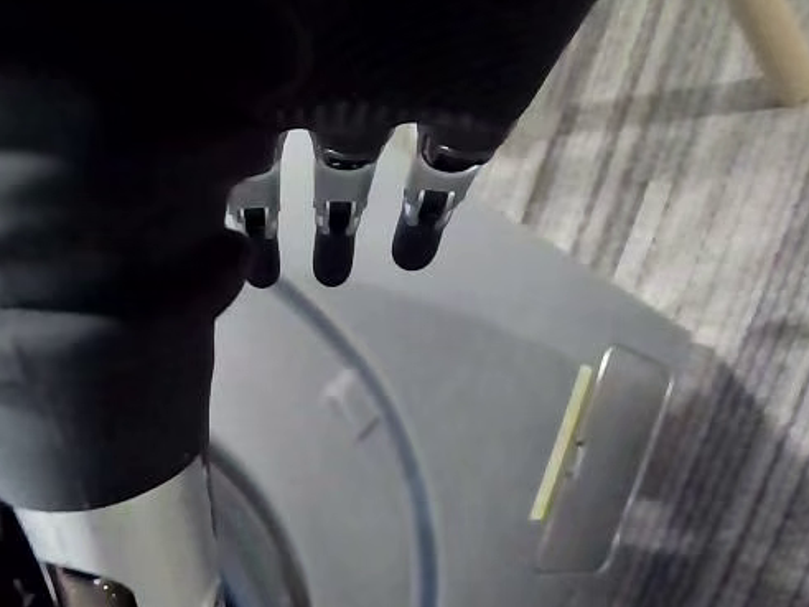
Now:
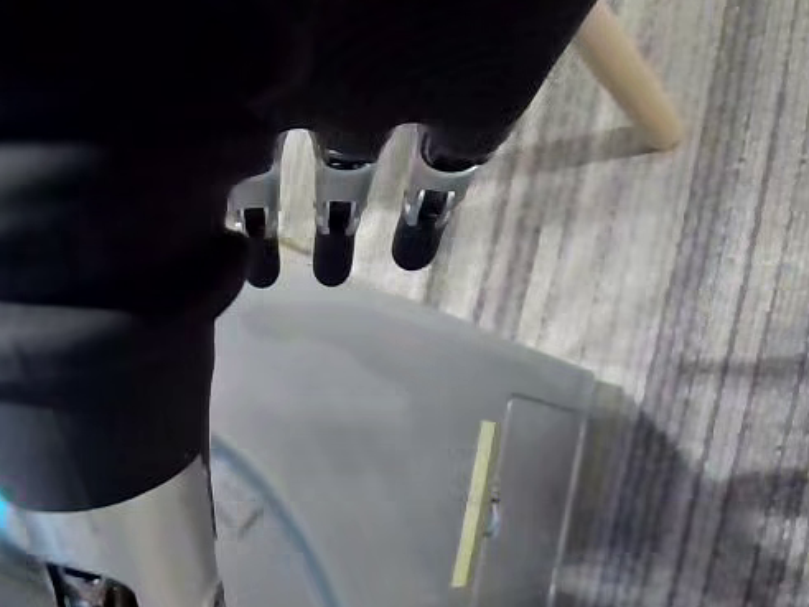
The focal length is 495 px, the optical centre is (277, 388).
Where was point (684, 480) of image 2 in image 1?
[766, 444]
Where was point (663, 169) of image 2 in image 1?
[789, 125]
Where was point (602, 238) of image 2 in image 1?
[713, 196]
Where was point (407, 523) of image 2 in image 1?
[505, 449]
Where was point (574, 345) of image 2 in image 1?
[669, 305]
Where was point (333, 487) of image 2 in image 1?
[449, 407]
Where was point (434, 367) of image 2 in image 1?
[544, 308]
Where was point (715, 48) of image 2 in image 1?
out of view
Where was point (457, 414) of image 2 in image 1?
[559, 356]
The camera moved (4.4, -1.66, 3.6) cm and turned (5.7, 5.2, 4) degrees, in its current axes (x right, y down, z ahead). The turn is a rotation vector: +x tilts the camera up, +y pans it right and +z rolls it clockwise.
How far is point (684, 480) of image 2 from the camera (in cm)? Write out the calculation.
In image 1: (766, 444)
Lens distortion: small
Without the rotation = (766, 444) rotated by (-5.7, -5.2, -4) degrees = (694, 457)
Shift in y = 457 - 480 = -23 px
Pixels from centre = 457 - 388 = 69 px
Depth = (focal length · move down - pixels from centre · move ahead) / shift = (495 · (-1.66) - 69 · 3.6) / (-23) = (-821.7 - 248.4) / (-23) = -1070.1 / (-23) = 46.5 cm
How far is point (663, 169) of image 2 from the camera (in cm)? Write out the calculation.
In image 1: (789, 125)
Lens distortion: too large to triangulate
Estimated depth ≈ 51.3 cm
